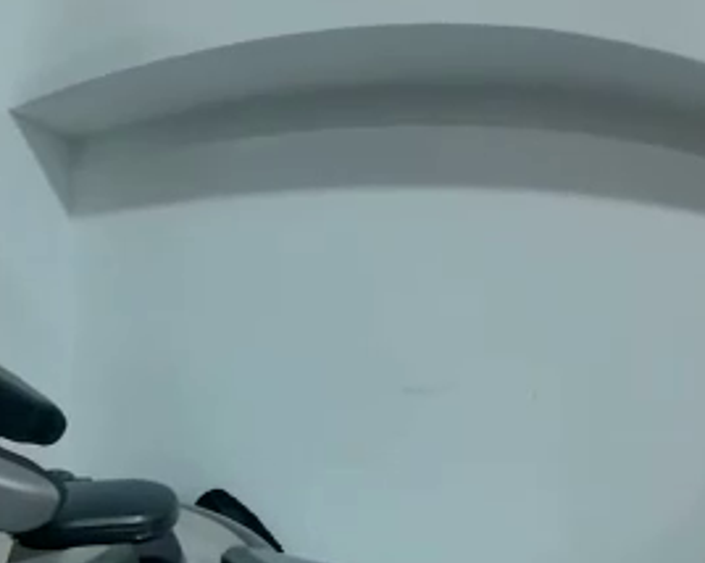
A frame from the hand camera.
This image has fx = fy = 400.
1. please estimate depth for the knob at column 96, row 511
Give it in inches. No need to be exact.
6
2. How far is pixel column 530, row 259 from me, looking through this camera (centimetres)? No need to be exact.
60
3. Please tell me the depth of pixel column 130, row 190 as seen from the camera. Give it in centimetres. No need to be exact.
59
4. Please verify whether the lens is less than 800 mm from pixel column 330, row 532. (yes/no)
Yes
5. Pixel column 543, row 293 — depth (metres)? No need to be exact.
0.60
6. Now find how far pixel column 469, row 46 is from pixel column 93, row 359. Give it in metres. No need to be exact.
0.73
